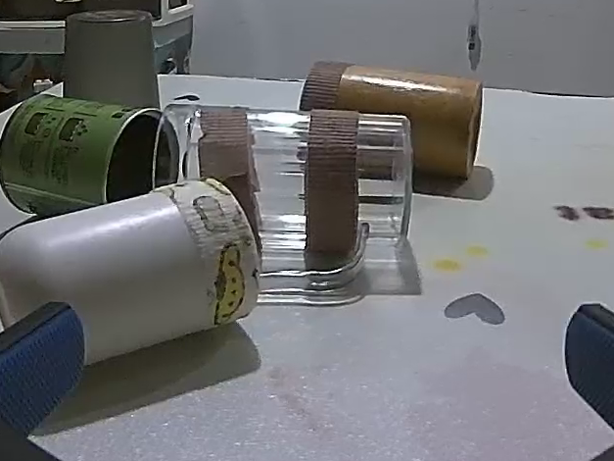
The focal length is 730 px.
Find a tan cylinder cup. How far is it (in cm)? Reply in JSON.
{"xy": [446, 124], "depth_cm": 48.6}
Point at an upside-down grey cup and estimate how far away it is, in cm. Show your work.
Pixel: (112, 57)
Endpoints: (64, 58), (155, 58)
Size in the image = 155 - 64 = 91 px
True size ≈ 6.2 cm
Distance = focal length × true size / size in the image = 730 × 6.2 / 91 = 49.7 cm
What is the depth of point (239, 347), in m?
0.306
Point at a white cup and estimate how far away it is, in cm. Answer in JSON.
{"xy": [121, 273], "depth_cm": 26.7}
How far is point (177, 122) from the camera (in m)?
0.378
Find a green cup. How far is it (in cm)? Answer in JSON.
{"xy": [77, 155], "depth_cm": 37.7}
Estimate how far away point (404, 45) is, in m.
1.389
